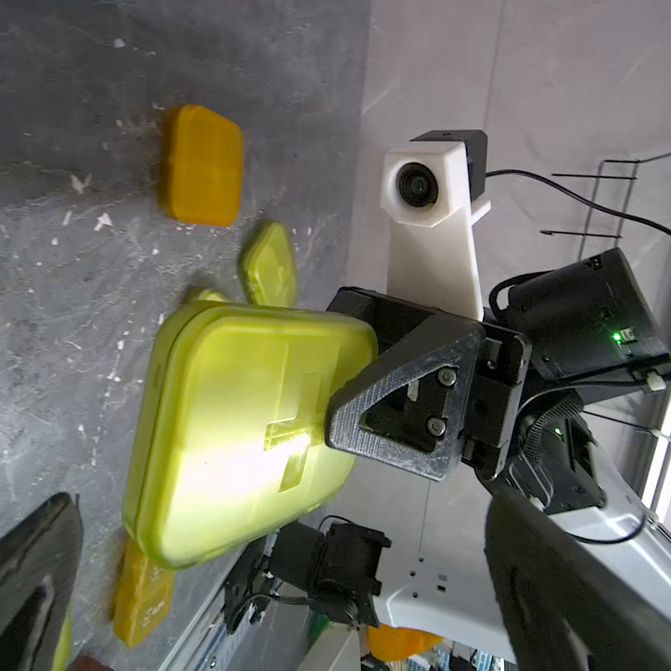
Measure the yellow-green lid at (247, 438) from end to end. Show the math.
Physical size ≈ 6.8 cm
Opposite edges: (228, 549), (271, 308)
Size in pixels = √((271 - 228)² + (549 - 308)²) = 245 px
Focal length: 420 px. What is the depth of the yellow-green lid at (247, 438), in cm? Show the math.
Distance from the camera = focal length · physical size / size in pixels = 420 · 6.8 / 245 = 11.7 cm
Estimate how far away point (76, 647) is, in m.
0.258
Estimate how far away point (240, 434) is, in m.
0.117
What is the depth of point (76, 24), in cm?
19.9
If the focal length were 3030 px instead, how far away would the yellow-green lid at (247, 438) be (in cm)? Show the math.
Distance from the camera = focal length · physical size / size in pixels = 3030 · 6.8 / 245 = 84.1 cm
